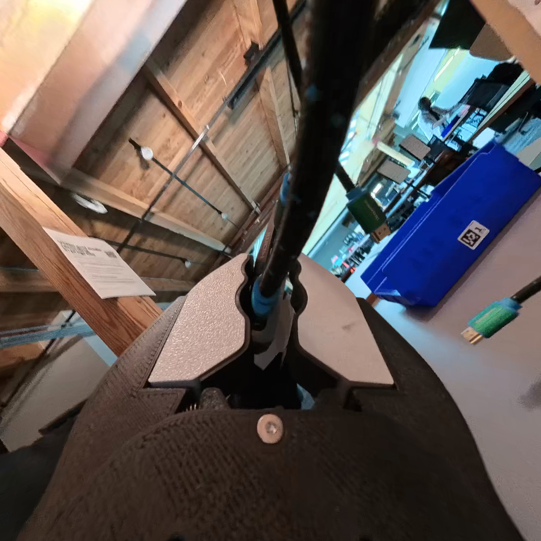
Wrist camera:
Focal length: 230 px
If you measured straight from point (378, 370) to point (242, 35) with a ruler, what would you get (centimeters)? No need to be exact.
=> 393
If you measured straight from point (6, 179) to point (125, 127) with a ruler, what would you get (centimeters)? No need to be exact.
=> 168
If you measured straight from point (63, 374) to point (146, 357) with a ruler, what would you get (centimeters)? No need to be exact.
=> 427
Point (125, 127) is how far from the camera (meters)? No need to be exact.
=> 2.38
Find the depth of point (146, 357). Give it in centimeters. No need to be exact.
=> 7
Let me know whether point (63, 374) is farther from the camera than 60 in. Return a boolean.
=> true
